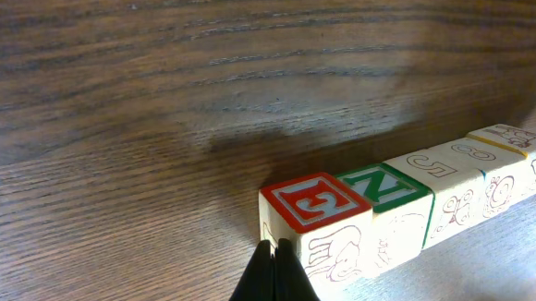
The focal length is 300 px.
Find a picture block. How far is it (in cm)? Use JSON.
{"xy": [316, 213], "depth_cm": 9.6}
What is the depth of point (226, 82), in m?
0.092
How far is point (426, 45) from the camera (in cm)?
12.4
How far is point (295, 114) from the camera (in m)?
0.107
